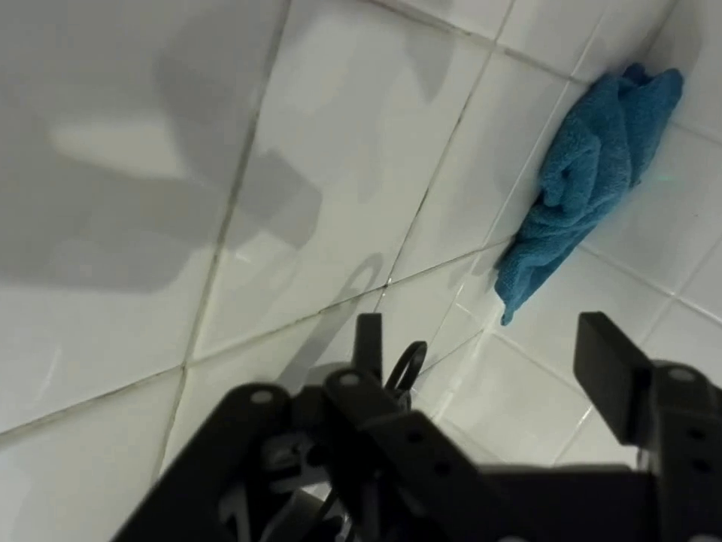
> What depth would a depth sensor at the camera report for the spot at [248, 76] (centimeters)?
The camera is 12.3 centimeters from the spot at [248, 76].
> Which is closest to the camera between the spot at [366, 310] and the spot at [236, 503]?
It's the spot at [236, 503].
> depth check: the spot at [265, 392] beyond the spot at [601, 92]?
no
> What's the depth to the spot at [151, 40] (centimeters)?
Roughly 10.1 centimeters from the viewpoint.
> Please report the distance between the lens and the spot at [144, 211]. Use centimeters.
It's roughly 12.1 centimeters from the lens.
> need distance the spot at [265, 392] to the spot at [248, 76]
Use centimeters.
I get 6.9 centimeters.
